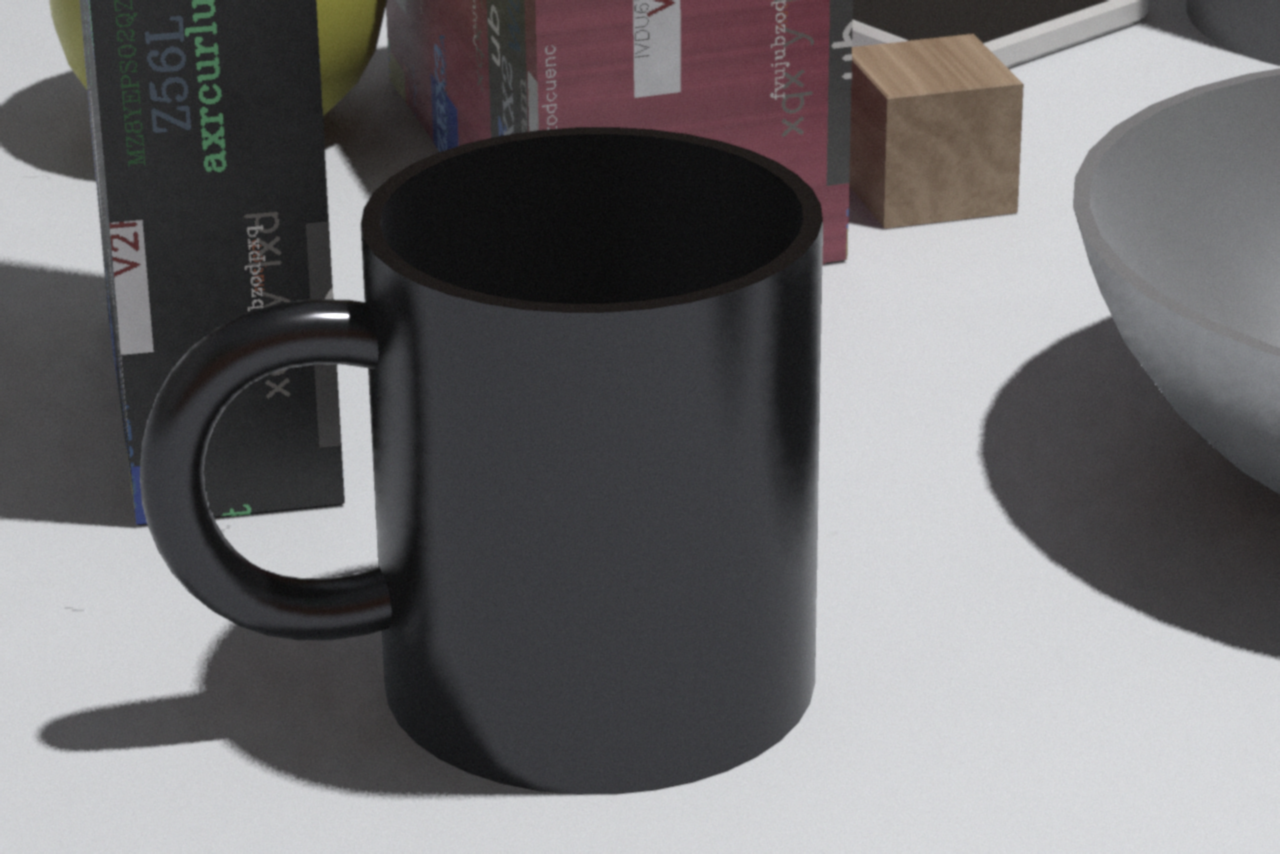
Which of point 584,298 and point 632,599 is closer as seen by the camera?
point 632,599

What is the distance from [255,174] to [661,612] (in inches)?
4.65

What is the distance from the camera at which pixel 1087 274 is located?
68.9 cm

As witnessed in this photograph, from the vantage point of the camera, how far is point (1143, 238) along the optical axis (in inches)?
24.53

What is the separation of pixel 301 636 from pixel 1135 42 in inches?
13.84

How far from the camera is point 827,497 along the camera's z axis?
1.985 feet

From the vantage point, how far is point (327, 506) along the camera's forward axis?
23.77 inches

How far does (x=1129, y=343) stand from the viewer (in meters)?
0.585

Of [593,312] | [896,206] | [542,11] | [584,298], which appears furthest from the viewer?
[896,206]

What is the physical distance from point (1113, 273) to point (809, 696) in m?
0.092

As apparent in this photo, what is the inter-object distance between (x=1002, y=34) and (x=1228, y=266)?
16.5 cm

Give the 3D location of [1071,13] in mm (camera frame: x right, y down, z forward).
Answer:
(103, -99, 803)

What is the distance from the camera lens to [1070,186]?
730 mm

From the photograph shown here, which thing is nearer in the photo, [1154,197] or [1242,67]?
[1154,197]

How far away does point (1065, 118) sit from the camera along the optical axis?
0.765 m

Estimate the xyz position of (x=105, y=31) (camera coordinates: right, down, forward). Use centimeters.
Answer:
(-8.8, -6.5, 55.5)

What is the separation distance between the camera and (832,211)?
0.689 metres
